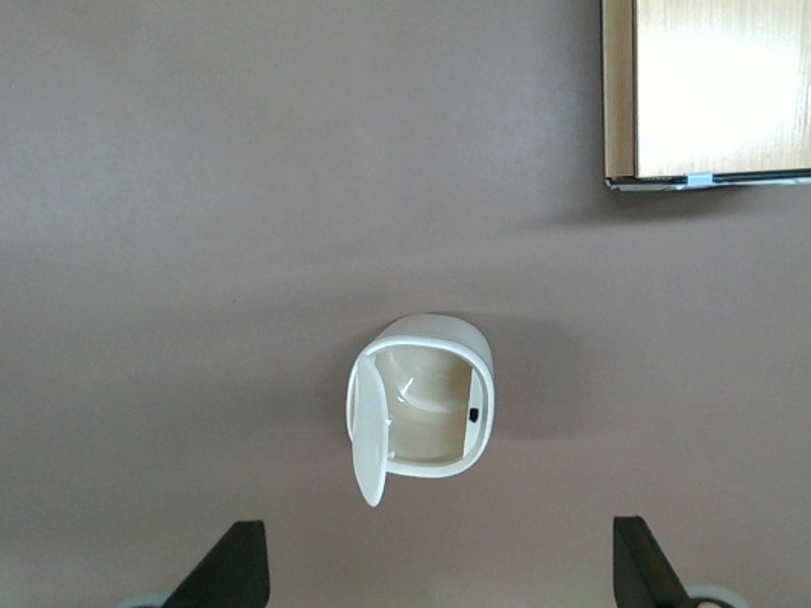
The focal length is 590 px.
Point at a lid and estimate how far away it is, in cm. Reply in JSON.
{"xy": [364, 437], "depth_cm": 53.6}
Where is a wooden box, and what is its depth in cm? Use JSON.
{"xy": [742, 61], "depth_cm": 44.6}
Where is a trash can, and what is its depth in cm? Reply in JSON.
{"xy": [431, 402], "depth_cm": 65.0}
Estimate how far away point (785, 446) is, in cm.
65.4
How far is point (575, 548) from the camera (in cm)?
69.3
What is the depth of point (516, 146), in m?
0.601
